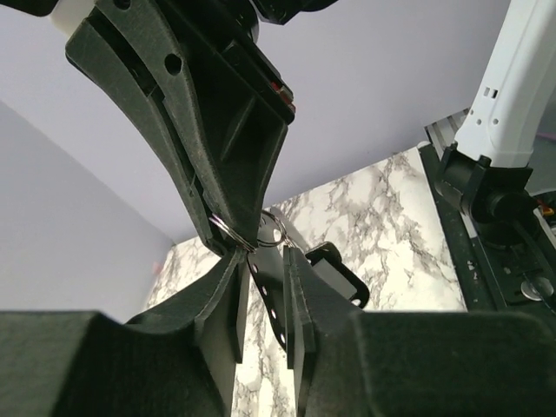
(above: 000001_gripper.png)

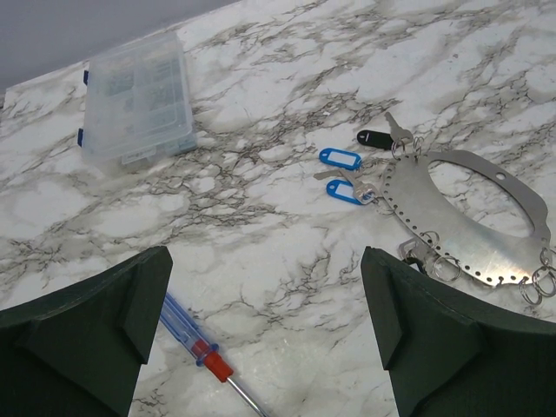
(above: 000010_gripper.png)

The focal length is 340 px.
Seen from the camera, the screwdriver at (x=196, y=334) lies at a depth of 12.1 inches.
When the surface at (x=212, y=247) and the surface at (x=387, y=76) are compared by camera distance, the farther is the surface at (x=387, y=76).
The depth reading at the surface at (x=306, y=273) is 13.0 inches.
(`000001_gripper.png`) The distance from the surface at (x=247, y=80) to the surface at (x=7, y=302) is 27.7 inches.
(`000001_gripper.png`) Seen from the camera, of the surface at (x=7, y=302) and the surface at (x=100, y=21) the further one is the surface at (x=7, y=302).
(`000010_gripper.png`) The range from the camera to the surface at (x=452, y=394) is 3.0 inches.
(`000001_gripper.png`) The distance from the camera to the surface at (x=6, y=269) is 25.1 inches.
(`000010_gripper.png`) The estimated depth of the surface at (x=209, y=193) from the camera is 15.6 inches.
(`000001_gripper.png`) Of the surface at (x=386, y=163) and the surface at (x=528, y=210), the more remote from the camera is the surface at (x=386, y=163).
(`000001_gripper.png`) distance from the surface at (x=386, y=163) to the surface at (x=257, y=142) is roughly 22.3 inches
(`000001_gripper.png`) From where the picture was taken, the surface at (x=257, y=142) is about 7.0 inches away.
